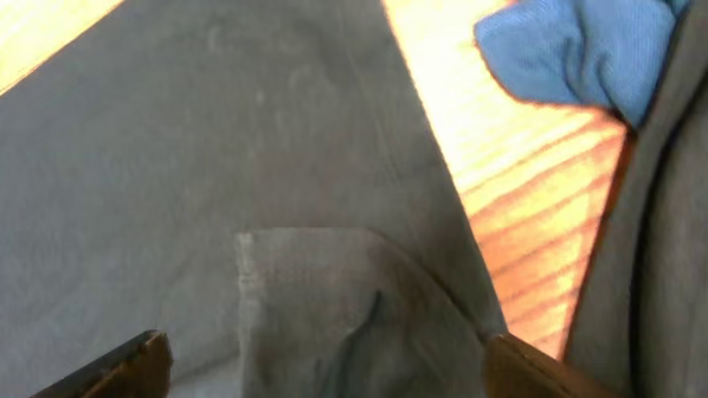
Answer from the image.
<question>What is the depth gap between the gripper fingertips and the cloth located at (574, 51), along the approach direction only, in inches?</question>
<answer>2.8 inches.</answer>
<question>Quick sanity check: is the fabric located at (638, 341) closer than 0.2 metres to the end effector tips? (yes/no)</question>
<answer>Yes.</answer>
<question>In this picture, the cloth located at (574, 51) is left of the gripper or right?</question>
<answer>Right.</answer>
